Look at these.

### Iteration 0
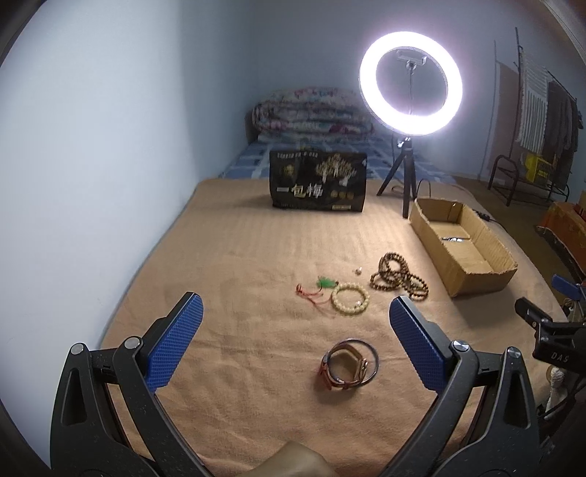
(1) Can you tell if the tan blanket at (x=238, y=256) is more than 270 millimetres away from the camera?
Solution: Yep
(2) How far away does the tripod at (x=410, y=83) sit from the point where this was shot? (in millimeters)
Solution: 397 millimetres
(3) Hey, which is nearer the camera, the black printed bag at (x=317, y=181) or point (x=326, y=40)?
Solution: The black printed bag at (x=317, y=181)

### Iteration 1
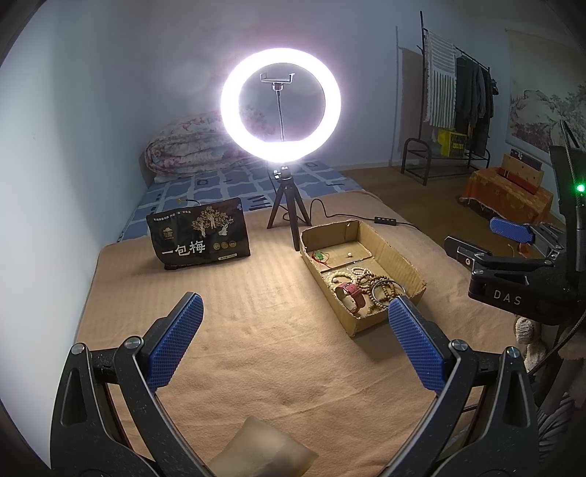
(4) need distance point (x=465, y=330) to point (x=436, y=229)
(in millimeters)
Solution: 1056 millimetres
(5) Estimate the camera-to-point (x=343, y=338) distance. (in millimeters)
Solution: 351 millimetres
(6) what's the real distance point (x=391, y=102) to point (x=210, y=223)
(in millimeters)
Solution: 2146 millimetres
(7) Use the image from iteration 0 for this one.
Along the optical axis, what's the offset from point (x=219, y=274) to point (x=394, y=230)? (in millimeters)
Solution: 103 millimetres
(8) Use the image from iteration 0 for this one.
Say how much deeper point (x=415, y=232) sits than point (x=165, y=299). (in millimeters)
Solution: 137 millimetres
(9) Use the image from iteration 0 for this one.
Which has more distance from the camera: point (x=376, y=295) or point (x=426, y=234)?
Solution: Point (x=426, y=234)
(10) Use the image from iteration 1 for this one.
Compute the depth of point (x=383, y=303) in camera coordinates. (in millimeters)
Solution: 399 millimetres
